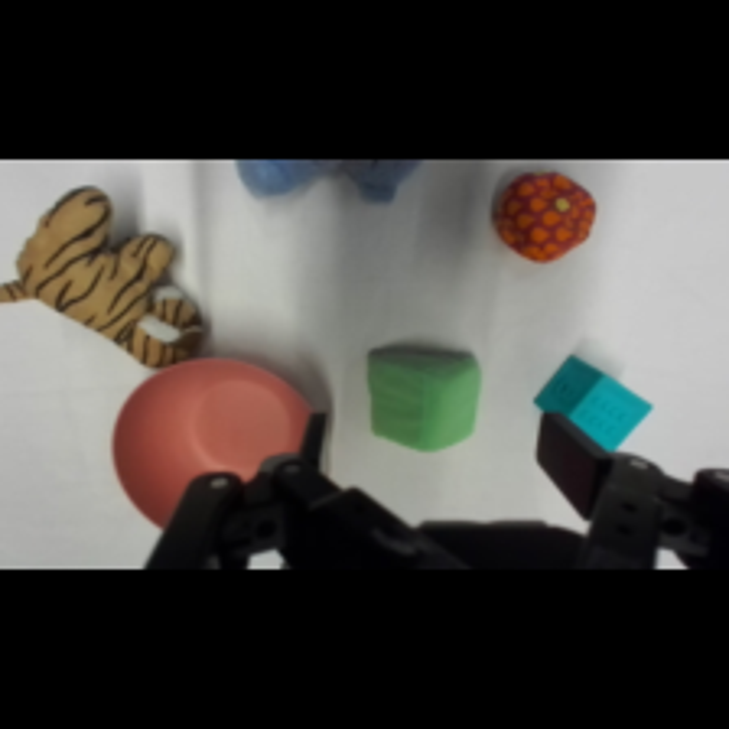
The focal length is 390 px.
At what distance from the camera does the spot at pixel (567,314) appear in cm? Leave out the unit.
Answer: 34.6
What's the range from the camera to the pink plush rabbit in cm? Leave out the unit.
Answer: Not in frame
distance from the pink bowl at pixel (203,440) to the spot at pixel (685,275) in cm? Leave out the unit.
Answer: 45.5
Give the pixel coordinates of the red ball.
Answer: (545,216)
